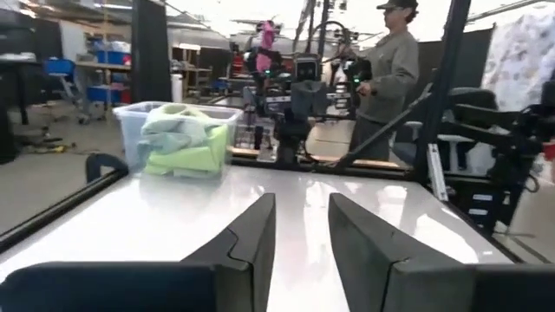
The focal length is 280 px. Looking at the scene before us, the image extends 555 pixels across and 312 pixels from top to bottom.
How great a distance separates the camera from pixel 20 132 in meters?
3.50

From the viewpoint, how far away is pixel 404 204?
24.25 inches

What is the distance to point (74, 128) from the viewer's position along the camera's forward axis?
4.08 metres

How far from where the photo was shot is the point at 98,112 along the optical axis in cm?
446.5

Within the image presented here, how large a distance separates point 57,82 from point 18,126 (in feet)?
2.55

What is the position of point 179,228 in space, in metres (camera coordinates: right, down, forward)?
(-0.161, 0.112, 0.454)

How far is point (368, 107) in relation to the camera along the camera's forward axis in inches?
63.31

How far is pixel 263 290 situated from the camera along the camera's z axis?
2.91 inches

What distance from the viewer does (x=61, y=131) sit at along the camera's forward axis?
3911 millimetres

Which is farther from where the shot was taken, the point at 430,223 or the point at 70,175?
the point at 70,175

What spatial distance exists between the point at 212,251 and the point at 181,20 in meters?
4.71

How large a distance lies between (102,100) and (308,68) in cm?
482.4

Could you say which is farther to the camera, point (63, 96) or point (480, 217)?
point (63, 96)

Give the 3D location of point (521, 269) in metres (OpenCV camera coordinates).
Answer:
(0.031, 0.014, 0.035)

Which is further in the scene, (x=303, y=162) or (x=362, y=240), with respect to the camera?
(x=303, y=162)

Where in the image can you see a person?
(390, 69)

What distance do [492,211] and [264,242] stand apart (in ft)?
3.03

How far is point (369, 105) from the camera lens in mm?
1597
